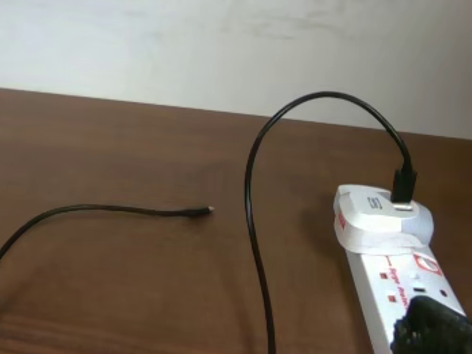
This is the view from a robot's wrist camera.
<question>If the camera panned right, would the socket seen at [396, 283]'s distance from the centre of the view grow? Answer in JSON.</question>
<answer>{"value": "no"}</answer>
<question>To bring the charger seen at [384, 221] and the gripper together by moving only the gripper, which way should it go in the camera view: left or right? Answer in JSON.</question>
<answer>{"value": "right"}</answer>
